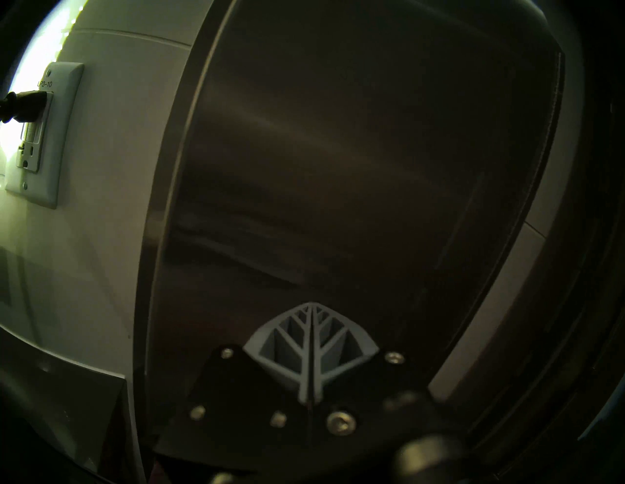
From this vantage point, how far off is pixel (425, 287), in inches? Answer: 11.5 inches
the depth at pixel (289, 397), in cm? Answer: 6.3 centimeters
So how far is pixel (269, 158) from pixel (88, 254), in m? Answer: 0.180 meters
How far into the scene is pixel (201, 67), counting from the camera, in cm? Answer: 15.2 centimeters
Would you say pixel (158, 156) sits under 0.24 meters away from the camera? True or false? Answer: true
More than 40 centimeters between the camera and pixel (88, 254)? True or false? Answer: false
